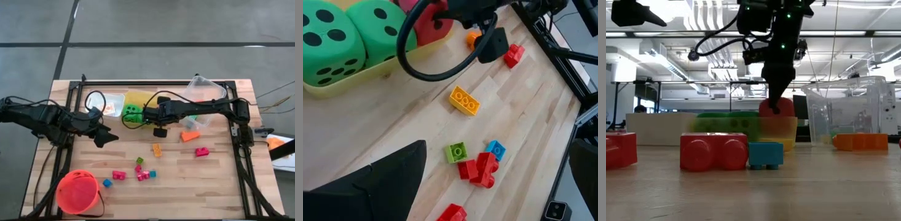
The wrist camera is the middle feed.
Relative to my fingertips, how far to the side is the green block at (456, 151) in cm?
5.0 cm to the left, approximately.
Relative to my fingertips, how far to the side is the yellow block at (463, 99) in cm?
4.1 cm to the left, approximately.
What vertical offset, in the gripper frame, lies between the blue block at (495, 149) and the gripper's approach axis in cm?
Target offset 15.4 cm down.
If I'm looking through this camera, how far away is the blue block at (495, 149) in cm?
The blue block at (495, 149) sits about 40.5 cm away.
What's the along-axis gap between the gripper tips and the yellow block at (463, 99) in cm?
Approximately 28.8 cm.
